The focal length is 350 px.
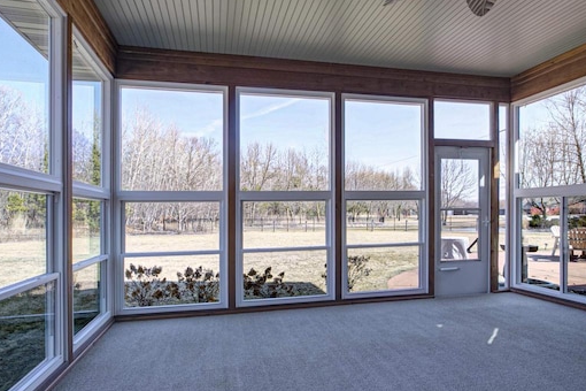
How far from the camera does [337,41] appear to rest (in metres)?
4.26

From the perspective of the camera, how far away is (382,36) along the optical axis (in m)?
4.14

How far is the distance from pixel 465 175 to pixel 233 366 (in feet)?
14.5

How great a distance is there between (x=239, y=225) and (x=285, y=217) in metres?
0.62

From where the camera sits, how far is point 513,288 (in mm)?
5507

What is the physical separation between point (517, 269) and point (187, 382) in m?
5.13

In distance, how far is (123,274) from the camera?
165 inches

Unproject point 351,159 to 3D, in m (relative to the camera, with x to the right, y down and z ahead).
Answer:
(0.81, -0.50, 4.99)

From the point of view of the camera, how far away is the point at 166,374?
108 inches

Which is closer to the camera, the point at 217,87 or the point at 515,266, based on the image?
the point at 217,87

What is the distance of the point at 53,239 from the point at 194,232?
1813 millimetres

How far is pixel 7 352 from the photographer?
216 centimetres

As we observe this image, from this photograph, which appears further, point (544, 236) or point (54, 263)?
point (544, 236)

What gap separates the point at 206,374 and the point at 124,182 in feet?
8.35

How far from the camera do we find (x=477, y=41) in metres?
4.32

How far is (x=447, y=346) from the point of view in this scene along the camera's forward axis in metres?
3.27

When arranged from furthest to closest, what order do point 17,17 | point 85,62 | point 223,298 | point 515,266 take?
point 515,266 → point 223,298 → point 85,62 → point 17,17

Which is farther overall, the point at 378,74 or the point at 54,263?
the point at 378,74

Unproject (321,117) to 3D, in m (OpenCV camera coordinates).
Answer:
(0.39, -1.06, 4.94)

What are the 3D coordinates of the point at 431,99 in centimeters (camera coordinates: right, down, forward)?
(201, -139, 525)

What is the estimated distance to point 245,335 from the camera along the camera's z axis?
3.62 m

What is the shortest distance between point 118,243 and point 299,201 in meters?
2.29

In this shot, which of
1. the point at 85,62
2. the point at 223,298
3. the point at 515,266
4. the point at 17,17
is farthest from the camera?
the point at 515,266
